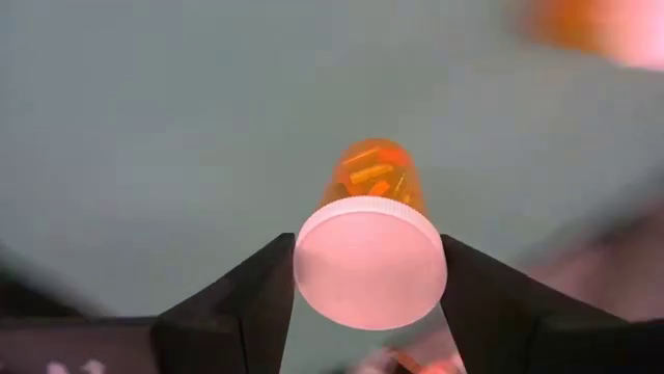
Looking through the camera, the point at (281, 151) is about 19.2 centimeters away.
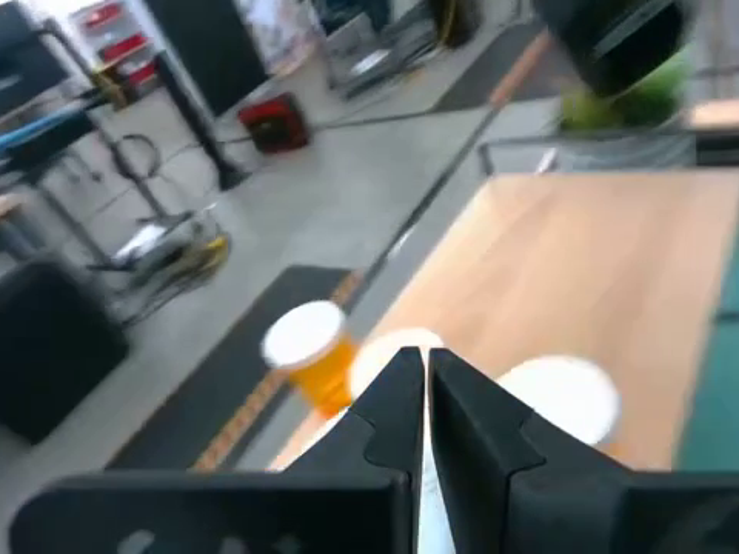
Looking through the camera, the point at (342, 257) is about 238.2 centimeters away.
